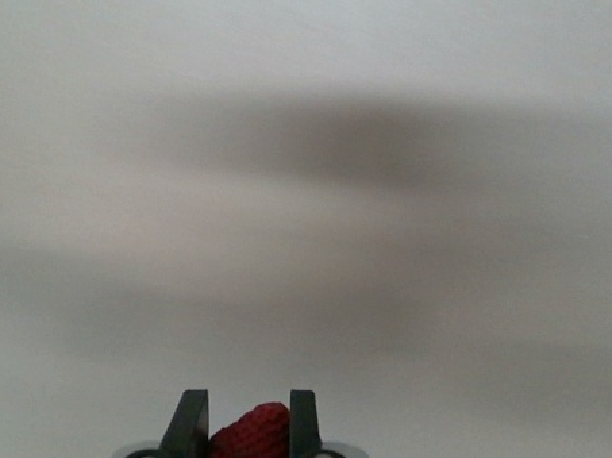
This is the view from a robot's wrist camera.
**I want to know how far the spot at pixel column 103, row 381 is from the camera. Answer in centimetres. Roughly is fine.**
26 centimetres

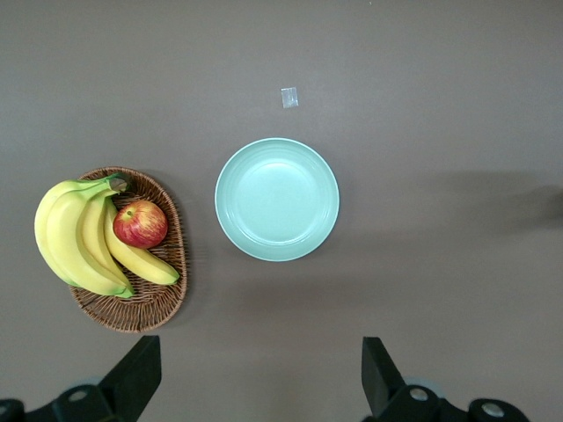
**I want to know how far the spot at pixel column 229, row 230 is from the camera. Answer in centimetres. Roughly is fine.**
55 centimetres

